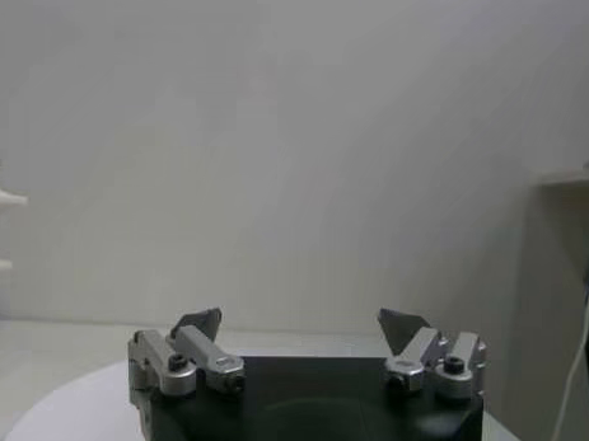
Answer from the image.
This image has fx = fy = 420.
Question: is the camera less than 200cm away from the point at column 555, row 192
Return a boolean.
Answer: true

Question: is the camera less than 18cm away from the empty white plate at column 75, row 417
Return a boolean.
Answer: false

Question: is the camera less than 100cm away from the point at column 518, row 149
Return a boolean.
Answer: true

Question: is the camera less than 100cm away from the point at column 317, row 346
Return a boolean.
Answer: true

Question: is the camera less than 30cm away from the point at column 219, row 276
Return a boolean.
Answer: false

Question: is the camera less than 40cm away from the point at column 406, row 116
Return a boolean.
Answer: false

